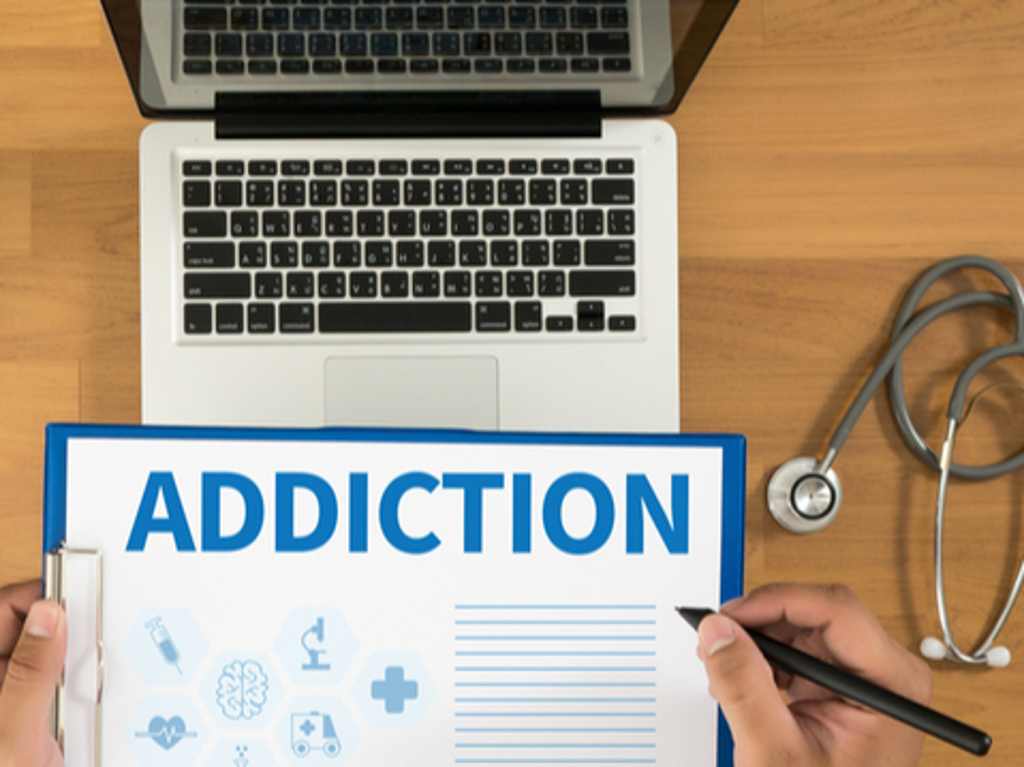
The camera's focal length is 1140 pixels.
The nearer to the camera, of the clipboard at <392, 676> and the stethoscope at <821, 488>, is the clipboard.
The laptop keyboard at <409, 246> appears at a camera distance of 68.6 cm.
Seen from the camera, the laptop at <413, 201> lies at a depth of 69.0 cm.
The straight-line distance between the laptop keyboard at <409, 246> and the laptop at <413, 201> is 2.8 cm.
